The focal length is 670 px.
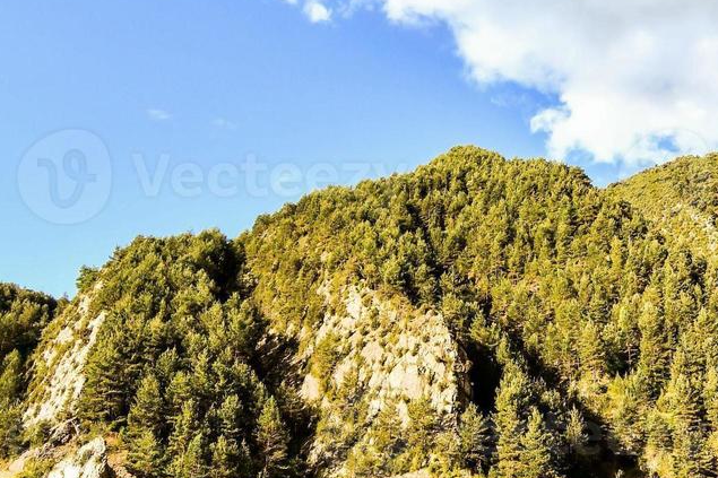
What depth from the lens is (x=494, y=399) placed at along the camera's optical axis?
7467cm

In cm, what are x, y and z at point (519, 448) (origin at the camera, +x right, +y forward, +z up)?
(1522, 6054, -1942)

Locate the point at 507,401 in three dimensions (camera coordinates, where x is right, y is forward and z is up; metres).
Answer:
(15.18, 65.29, -16.37)

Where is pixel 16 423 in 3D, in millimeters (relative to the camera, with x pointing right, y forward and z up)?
(-38500, 84378, -21570)

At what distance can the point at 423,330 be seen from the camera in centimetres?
7897

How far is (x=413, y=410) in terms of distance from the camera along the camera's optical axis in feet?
229

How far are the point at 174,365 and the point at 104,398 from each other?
7.53 meters

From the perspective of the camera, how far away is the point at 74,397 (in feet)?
273

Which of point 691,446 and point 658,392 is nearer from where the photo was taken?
point 691,446

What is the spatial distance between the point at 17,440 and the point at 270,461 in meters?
30.0

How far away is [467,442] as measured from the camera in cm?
6362

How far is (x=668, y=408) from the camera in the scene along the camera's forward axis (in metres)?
69.4

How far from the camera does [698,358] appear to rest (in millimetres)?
71306

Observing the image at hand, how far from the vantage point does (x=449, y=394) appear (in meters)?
70.5

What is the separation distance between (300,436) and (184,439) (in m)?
14.8

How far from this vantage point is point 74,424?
76427 mm

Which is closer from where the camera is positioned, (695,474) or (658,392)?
(695,474)

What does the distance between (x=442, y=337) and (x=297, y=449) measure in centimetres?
2005

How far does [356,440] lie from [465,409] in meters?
12.2

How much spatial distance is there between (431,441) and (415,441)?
66.4 inches
